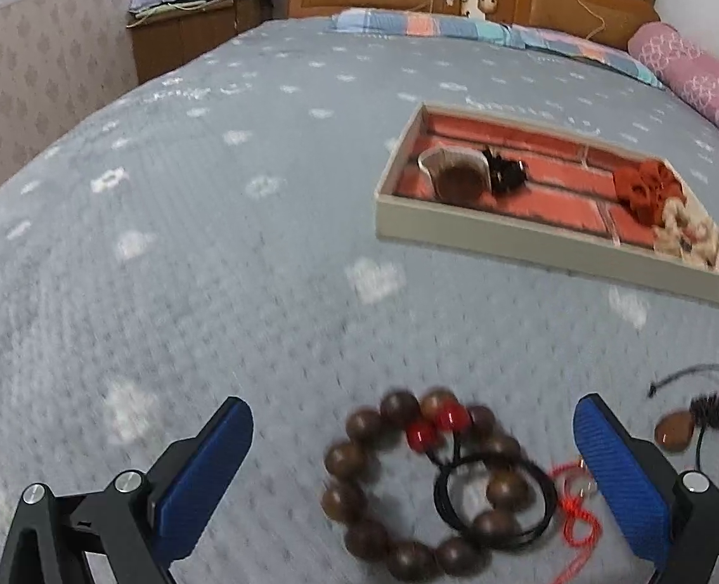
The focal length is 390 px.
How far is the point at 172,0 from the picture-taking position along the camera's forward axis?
123.4cm

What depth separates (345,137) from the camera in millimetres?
433

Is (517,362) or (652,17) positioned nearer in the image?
(517,362)

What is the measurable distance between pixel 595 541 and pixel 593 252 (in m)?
0.20

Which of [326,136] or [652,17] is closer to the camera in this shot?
[326,136]

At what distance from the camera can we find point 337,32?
1.14m

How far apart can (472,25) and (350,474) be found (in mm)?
1448

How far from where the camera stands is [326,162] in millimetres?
383

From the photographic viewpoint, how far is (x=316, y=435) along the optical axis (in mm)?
183

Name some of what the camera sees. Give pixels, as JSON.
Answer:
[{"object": "bead bracelet", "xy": [411, 496]}]

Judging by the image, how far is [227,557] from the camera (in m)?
0.14

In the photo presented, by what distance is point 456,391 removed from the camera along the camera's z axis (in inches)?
7.86

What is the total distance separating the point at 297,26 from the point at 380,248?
1373 millimetres

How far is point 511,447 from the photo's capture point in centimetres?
16.0

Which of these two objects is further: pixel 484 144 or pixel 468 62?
pixel 468 62

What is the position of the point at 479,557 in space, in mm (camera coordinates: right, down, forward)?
(46, 110, 129)

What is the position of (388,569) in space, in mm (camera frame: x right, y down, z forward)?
(8, 113, 131)

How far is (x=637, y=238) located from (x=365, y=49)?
34.41 inches
